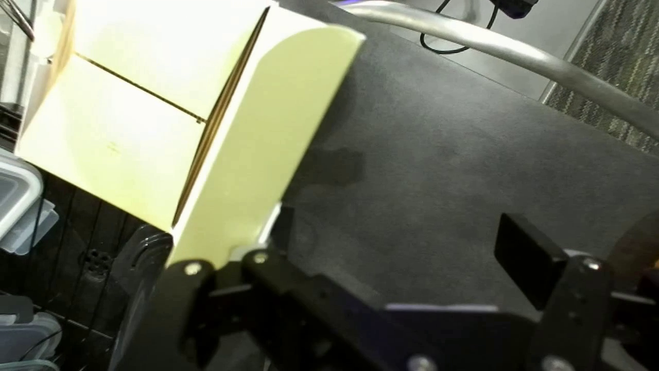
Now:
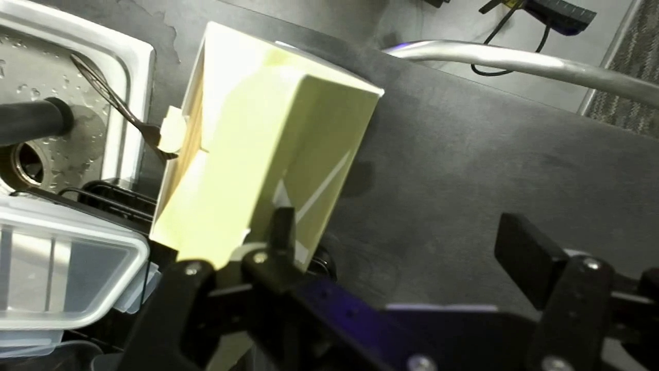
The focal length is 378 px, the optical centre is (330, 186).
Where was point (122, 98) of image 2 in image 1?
[26, 14]
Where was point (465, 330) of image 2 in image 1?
on the gripper
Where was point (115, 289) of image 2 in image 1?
[0, 225]
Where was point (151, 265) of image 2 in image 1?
[45, 202]
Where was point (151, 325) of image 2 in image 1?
on the gripper
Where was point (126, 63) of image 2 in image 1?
out of view
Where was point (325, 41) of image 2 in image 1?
out of view
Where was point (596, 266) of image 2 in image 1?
on the gripper
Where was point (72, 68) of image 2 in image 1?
out of view
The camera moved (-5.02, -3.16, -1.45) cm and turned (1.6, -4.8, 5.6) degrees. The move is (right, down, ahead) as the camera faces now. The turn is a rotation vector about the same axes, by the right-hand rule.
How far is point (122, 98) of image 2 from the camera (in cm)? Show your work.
Match in image 1: (26, 14)
Lens distortion: small
Corrected for the turn = (26, 14) rotated by (-1.6, 4.8, -5.6) degrees = (64, 63)
Disparity in x = 64 - 122 = -58 px
Pixels from centre = 64 - 330 = -266 px
Depth = (focal length · move right - pixels from centre · move ahead) / disparity = (378 · (-5.02) - (-266) · (-1.45)) / (-58) = (-1897.56 - 385.7) / (-58) = -2283.26 / (-58) = 39.4 cm
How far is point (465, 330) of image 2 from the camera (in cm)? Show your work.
Match in image 1: it moves with the camera, so can't triangulate
Estimated depth ≈ 9.1 cm
